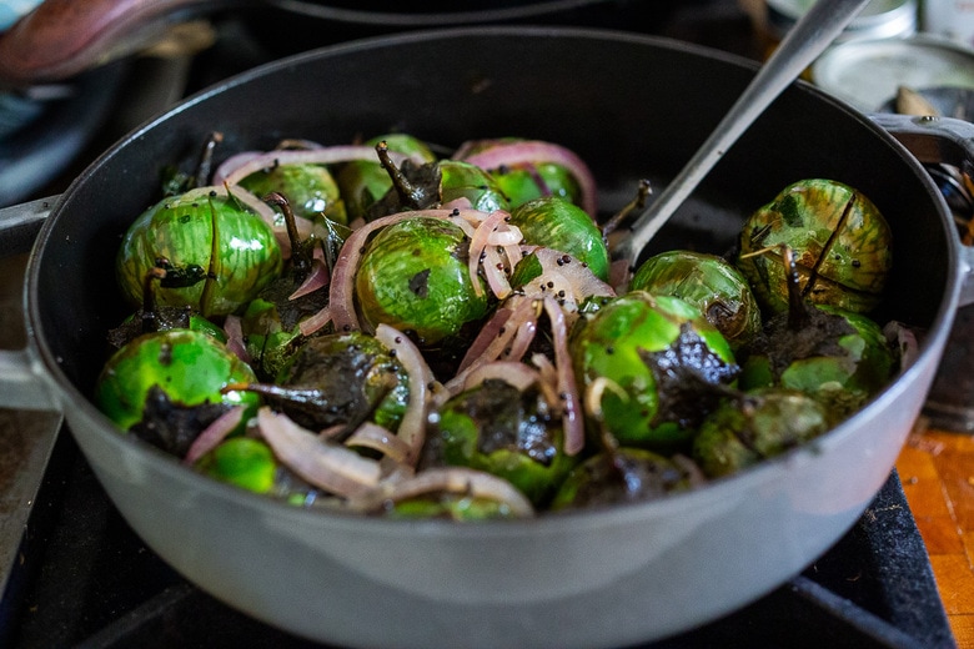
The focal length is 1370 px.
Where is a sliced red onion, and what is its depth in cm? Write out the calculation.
Position in the image: (566, 380)
Opposite edges: (553, 298), (576, 453)
Size in pixels = √((576 - 553)² + (453 - 298)²) = 157 px
True size ≈ 4.6 cm
Depth = focal length · true size / size in pixels = 1370 · 4.6 / 157 = 40.1 cm
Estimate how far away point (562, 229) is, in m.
0.476
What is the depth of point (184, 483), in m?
0.356
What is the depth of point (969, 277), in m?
0.403
